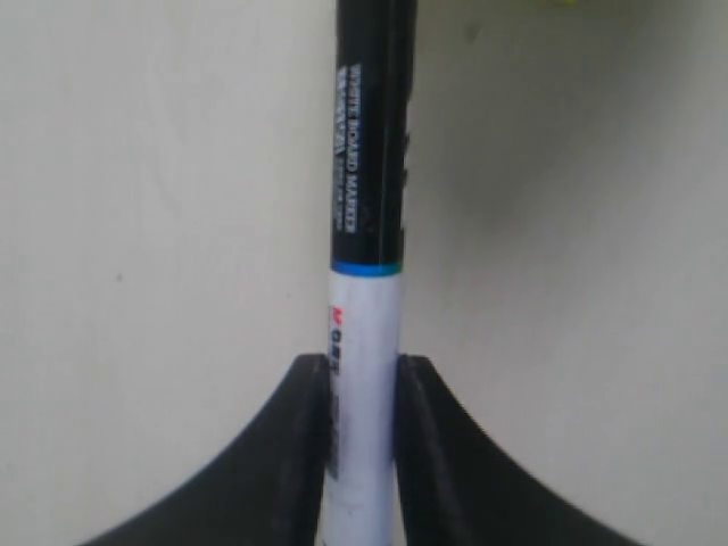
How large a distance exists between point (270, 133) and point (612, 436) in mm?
124

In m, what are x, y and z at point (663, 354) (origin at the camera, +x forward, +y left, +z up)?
(0.146, -0.078, -0.028)

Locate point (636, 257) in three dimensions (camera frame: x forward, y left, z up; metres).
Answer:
(0.142, -0.069, -0.002)

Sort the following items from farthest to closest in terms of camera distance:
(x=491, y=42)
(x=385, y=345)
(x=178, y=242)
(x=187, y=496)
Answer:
(x=178, y=242), (x=491, y=42), (x=385, y=345), (x=187, y=496)

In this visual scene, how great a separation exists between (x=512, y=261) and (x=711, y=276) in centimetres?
4.8

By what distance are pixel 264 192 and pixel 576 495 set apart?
0.399ft

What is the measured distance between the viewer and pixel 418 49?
139 mm

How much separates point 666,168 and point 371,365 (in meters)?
0.087

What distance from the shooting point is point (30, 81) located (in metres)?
0.160

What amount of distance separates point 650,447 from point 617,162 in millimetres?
78

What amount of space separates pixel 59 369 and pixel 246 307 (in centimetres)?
6.8

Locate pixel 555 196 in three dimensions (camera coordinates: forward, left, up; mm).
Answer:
(142, -49, 13)

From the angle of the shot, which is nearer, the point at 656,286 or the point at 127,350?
the point at 656,286

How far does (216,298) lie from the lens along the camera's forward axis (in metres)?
0.165

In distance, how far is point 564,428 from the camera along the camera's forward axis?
0.155 metres

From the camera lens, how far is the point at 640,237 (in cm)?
14.1

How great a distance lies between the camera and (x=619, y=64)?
133 mm

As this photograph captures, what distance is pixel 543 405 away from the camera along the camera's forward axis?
15.5 centimetres

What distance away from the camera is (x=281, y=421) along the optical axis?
8.7cm

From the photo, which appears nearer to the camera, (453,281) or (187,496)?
(187,496)

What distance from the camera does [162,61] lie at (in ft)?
0.498

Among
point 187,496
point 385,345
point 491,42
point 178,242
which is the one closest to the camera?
point 187,496

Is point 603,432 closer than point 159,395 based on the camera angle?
Yes
